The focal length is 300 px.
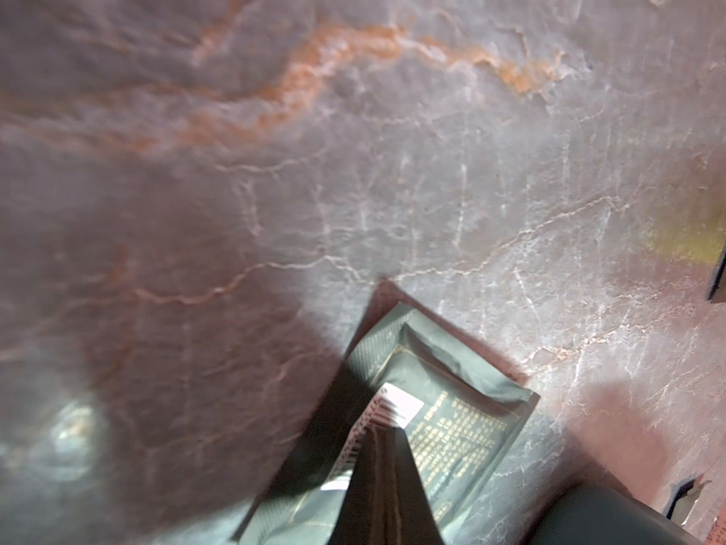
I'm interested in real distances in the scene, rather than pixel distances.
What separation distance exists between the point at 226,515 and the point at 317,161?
0.09 meters

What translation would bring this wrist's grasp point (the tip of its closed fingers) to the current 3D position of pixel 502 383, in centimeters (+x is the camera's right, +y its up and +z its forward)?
(4.8, 0.9, 2.1)

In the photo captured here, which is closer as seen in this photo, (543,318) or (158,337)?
(158,337)

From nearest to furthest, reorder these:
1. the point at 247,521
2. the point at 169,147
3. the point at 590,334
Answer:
the point at 169,147 < the point at 247,521 < the point at 590,334

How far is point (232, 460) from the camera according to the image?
0.08 metres

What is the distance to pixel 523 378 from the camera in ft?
0.41

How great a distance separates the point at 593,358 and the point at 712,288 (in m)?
0.14

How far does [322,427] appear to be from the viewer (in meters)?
0.09

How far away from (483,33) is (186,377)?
0.10 metres

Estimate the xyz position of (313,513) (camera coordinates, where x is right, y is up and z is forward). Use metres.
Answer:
(-0.015, -0.069, 0.094)

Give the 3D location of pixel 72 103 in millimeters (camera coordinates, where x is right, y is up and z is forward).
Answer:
(-46, 25, 51)

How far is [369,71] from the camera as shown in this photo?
68mm

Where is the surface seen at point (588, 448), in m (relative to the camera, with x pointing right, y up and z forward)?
(0.135, -0.098, 0.174)

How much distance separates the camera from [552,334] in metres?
0.12

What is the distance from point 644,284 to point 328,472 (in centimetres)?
17.5

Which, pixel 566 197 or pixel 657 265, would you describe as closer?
pixel 566 197

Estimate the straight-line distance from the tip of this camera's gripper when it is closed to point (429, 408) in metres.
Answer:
0.02

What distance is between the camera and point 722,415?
0.31m

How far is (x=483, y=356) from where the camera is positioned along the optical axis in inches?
4.32

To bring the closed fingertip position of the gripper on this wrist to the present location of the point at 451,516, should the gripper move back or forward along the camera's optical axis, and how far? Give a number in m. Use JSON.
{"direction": "forward", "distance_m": 0.031}

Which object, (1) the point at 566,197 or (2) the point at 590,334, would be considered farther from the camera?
(2) the point at 590,334

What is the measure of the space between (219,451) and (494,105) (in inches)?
4.39

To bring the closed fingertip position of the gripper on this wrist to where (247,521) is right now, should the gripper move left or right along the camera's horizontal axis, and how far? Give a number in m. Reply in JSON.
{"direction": "left", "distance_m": 0.038}

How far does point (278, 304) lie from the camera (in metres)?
0.07

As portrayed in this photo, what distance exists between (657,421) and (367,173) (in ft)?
0.97

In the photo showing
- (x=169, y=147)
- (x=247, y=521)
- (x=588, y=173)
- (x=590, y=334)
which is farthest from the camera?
(x=590, y=334)

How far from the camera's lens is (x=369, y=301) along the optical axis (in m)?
0.08
